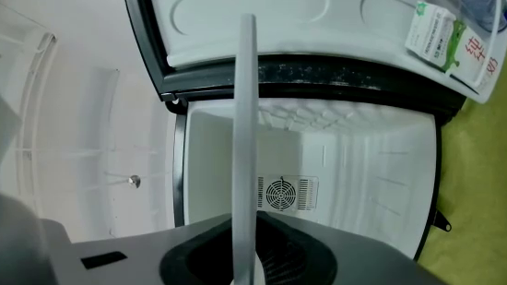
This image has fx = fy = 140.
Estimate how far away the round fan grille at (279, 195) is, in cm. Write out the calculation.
True size ≈ 7.6 cm
Endpoints: (266, 195), (295, 195)
Size in the image = 295 − 266 = 29 px
Distance = focal length × true size / size in the image = 140 × 7.6 / 29 = 36.7 cm
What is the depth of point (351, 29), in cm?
8.3
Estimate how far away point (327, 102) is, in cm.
15.6
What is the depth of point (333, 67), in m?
0.099
